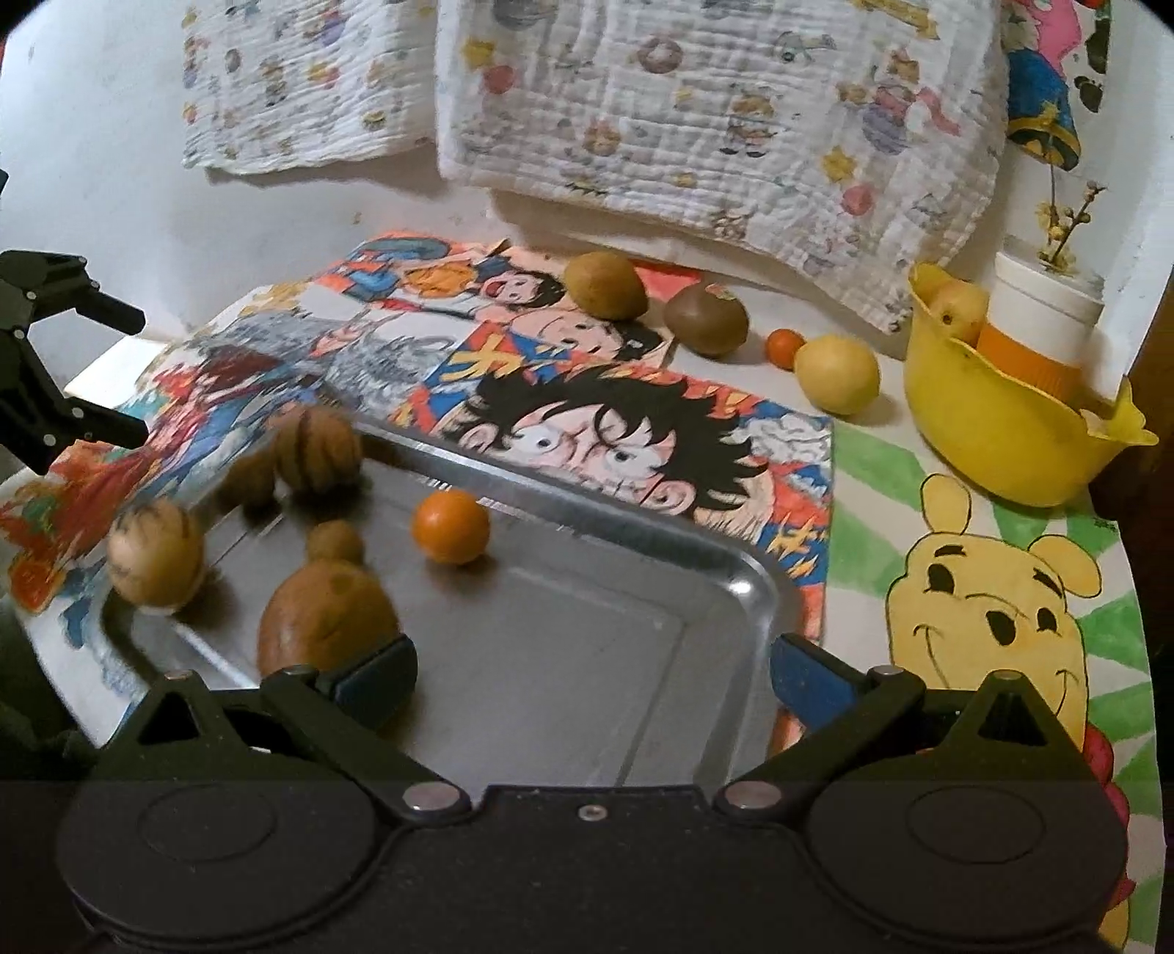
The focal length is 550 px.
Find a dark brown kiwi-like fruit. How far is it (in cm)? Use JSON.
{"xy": [706, 320], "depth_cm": 38.0}
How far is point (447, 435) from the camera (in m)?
0.32
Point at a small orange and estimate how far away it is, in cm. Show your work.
Pixel: (450, 527)
Opposite edges: (450, 488), (450, 566)
Size in the image = 566 - 488 = 78 px
Physical size ≈ 3.5 cm
Depth = focal length * physical size / size in the image = 550 * 3.5 / 78 = 24.7 cm
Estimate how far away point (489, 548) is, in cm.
25.5
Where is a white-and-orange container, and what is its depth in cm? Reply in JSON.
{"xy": [1043, 331], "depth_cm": 24.0}
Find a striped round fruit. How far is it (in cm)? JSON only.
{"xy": [156, 555], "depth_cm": 18.1}
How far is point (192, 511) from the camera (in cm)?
24.0
